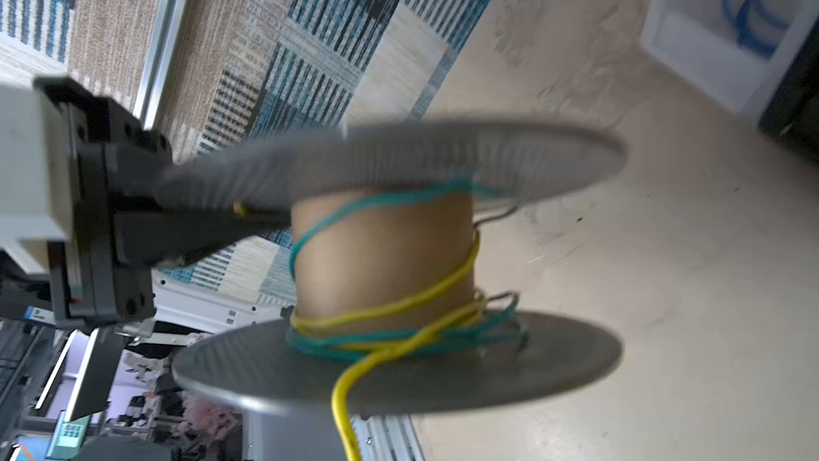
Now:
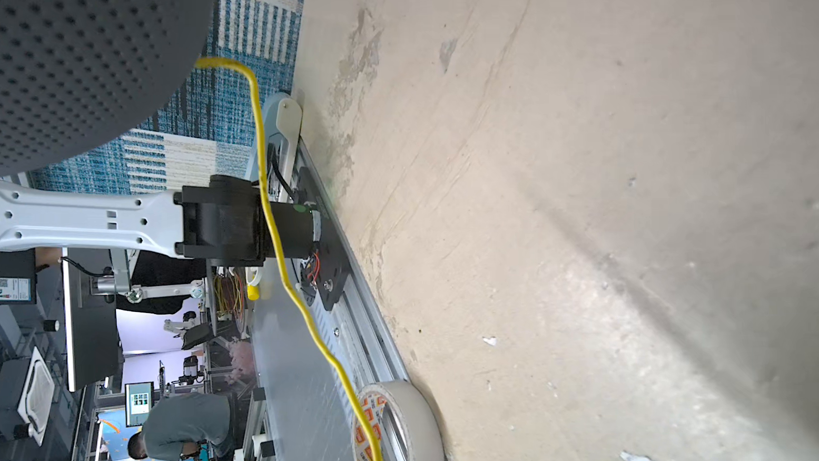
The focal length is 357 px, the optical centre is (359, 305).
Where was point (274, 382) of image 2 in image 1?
[270, 459]
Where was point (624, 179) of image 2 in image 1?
[601, 431]
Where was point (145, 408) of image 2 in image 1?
[74, 442]
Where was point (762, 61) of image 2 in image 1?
[662, 410]
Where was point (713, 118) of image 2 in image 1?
[642, 423]
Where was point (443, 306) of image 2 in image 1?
[477, 456]
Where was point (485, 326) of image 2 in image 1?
out of view
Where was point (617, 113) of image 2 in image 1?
[600, 396]
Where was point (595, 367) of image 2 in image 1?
out of view
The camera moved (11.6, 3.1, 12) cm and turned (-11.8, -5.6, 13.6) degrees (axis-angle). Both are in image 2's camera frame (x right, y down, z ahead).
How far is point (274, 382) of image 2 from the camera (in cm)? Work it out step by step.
In image 1: (270, 459)
Lens distortion: small, but non-square pixels can throw off triangulation
Depth ≈ 71.0 cm
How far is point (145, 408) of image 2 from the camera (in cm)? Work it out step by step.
In image 1: (74, 442)
Lens distortion: small, but non-square pixels can throw off triangulation
Depth ≈ 318.6 cm
